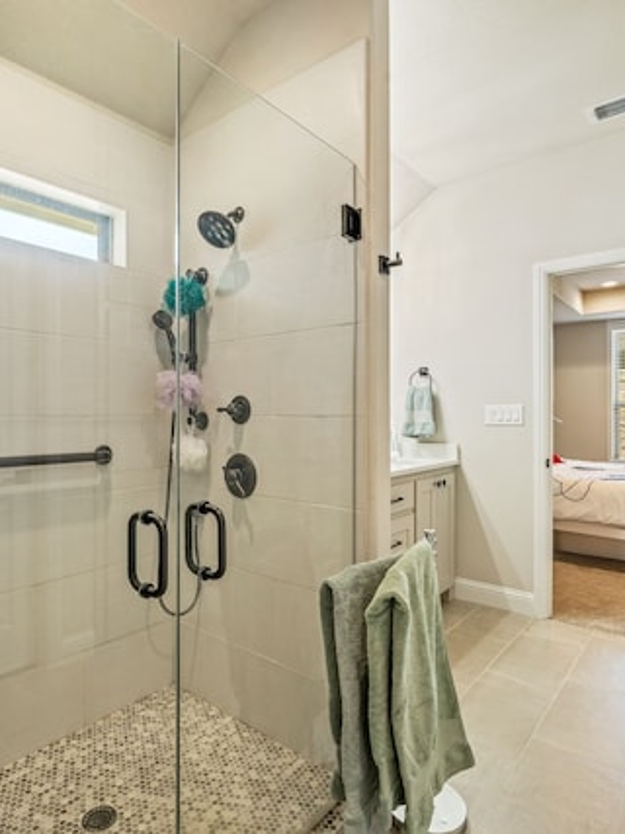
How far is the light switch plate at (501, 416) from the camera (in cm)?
308.2
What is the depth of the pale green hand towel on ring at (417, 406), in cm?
336.9
